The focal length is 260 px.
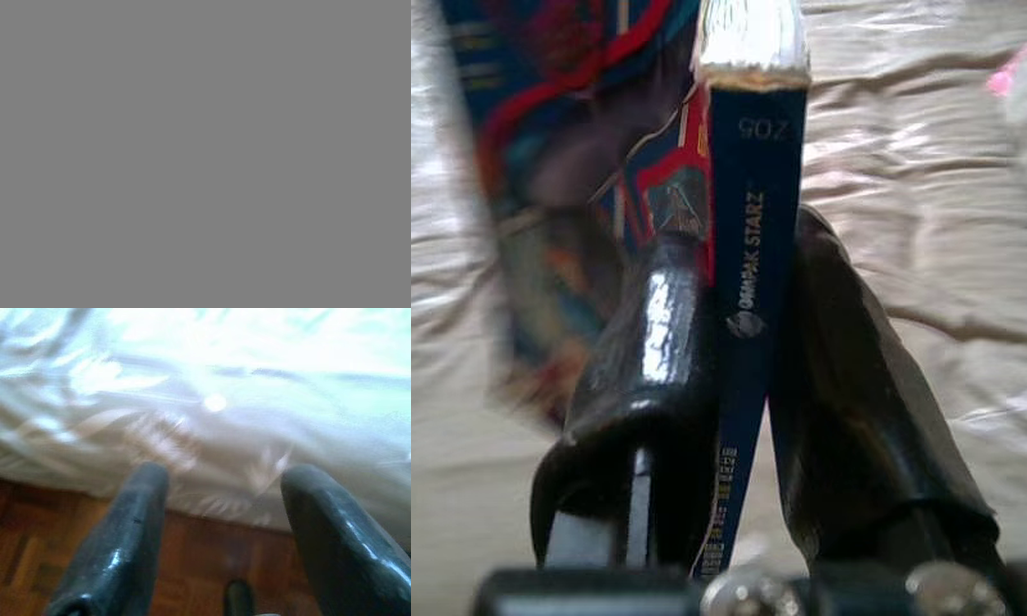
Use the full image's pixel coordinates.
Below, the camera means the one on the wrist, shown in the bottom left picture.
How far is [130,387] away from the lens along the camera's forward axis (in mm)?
298

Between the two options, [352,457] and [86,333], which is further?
[86,333]

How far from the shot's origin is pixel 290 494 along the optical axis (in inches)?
3.76

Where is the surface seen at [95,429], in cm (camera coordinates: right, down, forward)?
(-12.8, -3.6, 29.9)

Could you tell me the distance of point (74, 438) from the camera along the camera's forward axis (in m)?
0.304

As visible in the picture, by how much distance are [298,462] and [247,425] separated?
70 millimetres

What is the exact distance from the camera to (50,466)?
0.331m

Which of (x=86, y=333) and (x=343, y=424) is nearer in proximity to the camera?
(x=343, y=424)

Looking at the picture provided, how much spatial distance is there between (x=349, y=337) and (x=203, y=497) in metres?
0.276

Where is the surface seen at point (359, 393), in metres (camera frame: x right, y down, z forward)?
(0.174, -0.077, 0.288)

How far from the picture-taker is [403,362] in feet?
0.982

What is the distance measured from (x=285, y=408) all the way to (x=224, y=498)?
14.8 cm

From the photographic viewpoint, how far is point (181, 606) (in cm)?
64.0

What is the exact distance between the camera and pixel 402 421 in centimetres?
27.8

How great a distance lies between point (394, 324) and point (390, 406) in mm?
116

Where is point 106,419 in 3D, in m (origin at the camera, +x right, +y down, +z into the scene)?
(-0.114, -0.048, 0.296)

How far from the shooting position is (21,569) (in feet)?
2.289

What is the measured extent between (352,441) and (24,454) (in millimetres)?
390

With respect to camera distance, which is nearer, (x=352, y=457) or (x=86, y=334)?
(x=352, y=457)

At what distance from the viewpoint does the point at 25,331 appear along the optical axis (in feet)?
1.026

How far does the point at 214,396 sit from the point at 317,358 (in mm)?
132
